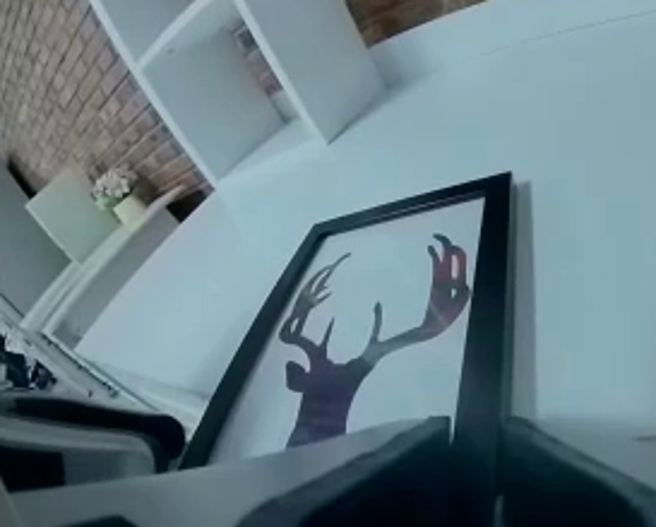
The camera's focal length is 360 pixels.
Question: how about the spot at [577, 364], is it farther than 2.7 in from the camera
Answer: yes

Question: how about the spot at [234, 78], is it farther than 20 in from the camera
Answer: yes

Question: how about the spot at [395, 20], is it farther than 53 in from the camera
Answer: no

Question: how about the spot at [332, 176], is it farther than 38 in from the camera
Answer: no

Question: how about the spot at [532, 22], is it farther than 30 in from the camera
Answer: no

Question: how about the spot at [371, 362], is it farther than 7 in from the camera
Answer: no

